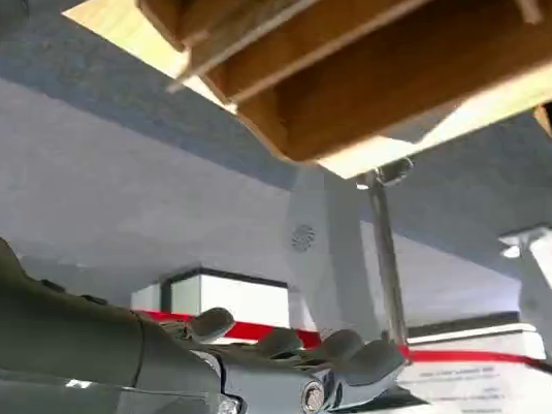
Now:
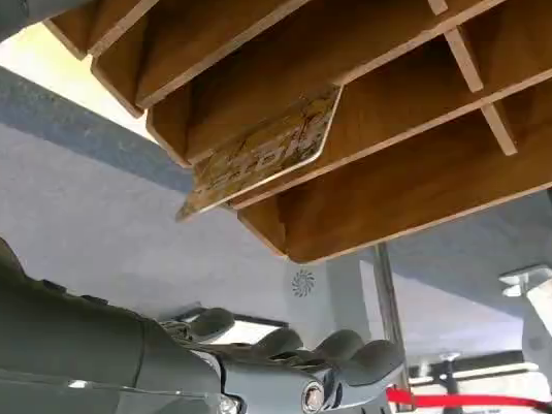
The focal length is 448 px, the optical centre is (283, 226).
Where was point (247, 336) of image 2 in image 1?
[247, 295]
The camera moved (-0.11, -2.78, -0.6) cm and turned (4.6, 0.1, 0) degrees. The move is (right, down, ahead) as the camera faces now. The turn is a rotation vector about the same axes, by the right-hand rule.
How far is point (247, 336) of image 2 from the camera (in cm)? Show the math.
Match in image 1: (247, 295)
Lens distortion: small
Corrected for the turn = (247, 295) rotated by (-4.6, -0.1, 0) degrees = (246, 332)
Shift in y = 332 − 336 = -4 px, too small to triangulate
Depth ≈ 379.4 cm
